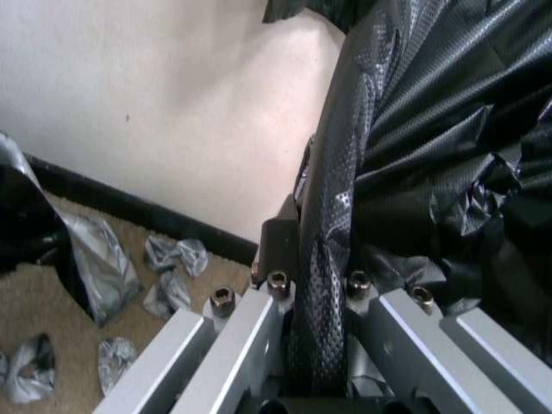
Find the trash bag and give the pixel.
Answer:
(322,242)

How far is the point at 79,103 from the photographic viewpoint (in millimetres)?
365

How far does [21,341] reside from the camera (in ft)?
1.143

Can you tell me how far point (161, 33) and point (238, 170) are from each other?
0.570ft

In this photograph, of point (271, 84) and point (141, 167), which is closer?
point (271, 84)

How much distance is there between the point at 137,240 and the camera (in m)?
0.480

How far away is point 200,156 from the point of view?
0.416 m

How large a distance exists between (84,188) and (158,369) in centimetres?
46.5

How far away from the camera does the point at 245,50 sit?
0.324m

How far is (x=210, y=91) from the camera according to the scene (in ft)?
1.162

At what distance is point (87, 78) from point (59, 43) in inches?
1.44

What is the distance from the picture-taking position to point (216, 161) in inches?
16.60

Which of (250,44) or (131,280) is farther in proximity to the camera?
(131,280)

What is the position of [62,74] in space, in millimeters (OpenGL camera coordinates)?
(-260, 121, -341)

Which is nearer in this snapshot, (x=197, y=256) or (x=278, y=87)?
(x=278, y=87)

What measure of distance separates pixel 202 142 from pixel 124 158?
123mm

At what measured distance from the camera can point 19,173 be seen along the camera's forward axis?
274 millimetres

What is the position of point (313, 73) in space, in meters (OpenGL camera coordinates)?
(0.046, 0.120, -0.340)
